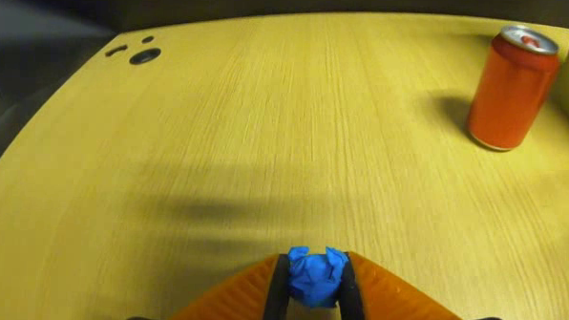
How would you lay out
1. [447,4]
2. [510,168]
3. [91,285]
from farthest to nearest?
[447,4], [510,168], [91,285]

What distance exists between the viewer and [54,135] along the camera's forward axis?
0.303 m

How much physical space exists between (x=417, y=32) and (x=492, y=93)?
0.855 feet

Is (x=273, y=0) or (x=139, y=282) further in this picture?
(x=273, y=0)

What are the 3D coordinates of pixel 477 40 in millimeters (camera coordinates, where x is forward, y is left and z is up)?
(374, -302, 206)

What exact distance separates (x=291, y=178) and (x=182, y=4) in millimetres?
392

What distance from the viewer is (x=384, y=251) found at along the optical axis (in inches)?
7.43

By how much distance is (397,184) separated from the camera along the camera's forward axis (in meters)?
0.225

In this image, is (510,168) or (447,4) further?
(447,4)

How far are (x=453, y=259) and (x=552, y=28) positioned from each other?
57.5 cm

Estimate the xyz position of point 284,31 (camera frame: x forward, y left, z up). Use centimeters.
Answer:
(42.7, 0.2, 22.1)

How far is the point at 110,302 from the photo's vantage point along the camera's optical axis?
0.171 meters

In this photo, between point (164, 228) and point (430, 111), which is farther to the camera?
point (430, 111)

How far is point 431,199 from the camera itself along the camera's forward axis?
212 mm

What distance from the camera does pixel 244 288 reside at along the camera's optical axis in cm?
11.2

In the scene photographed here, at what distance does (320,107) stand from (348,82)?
5.8 cm

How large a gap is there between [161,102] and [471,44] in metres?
0.442

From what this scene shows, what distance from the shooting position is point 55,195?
9.39 inches

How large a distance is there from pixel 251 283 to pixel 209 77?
0.986ft

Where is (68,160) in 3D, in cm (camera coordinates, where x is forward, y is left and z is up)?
(27.1, 23.4, -0.8)

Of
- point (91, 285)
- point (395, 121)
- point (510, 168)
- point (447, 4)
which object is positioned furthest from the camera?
point (447, 4)

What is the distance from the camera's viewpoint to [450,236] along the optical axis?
0.615 ft

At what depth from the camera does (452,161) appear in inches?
9.16
